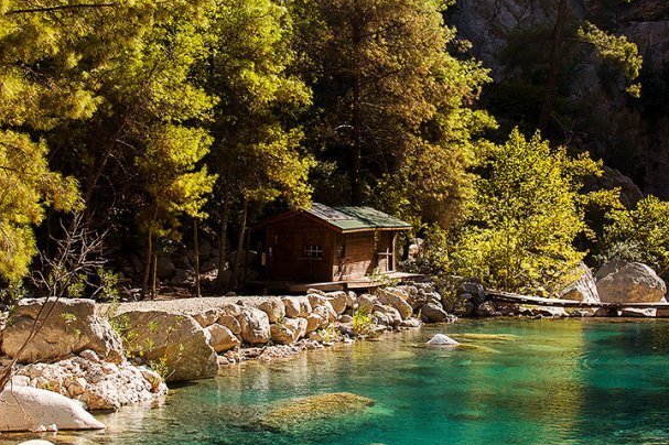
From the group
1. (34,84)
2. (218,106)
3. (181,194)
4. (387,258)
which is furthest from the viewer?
(387,258)

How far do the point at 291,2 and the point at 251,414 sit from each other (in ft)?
63.2

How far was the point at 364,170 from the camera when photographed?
29052mm

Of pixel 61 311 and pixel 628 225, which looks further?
pixel 628 225

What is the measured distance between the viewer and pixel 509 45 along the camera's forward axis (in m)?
40.2

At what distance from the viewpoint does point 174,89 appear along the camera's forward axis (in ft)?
60.5

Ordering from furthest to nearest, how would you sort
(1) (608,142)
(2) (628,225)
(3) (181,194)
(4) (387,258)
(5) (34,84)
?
(1) (608,142)
(2) (628,225)
(4) (387,258)
(3) (181,194)
(5) (34,84)

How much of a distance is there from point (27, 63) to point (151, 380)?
17.8 feet

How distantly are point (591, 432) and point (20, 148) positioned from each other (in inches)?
345

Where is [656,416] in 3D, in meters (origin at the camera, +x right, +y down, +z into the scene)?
(4.68, 2.82, 11.58)

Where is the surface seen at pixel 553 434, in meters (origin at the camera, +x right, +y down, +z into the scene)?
(2.90, 2.80, 10.51)

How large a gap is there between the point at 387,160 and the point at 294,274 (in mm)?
7242

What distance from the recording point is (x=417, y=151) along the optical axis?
2728 centimetres

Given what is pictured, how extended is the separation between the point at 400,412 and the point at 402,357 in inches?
190

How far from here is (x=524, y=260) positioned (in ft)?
85.9

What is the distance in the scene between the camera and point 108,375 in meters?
12.2

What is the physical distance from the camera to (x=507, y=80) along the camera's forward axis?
3859 centimetres

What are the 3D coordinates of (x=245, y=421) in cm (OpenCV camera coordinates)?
(-127, 281, 1114)

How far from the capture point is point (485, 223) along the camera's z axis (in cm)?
2929

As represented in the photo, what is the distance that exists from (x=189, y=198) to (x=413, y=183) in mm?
10626

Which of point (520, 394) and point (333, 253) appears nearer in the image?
point (520, 394)

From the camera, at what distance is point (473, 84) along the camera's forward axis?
3120cm

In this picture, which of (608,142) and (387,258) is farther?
(608,142)
